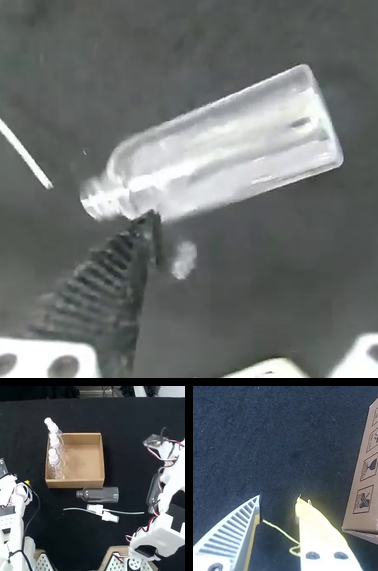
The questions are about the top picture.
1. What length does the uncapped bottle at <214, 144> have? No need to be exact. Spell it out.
Thirteen centimetres
